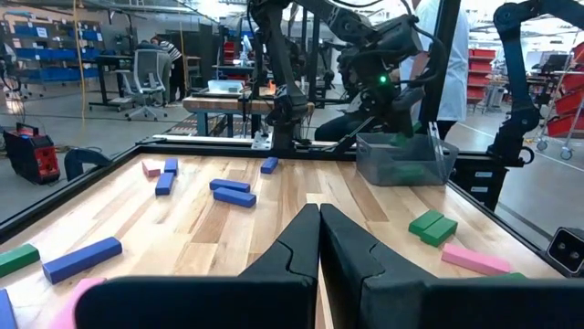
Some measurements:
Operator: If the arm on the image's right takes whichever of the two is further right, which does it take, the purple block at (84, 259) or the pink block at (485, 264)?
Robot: The pink block.
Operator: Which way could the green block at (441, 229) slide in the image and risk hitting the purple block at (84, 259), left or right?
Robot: Left.
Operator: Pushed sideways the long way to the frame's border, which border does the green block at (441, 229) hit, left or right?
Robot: Left.
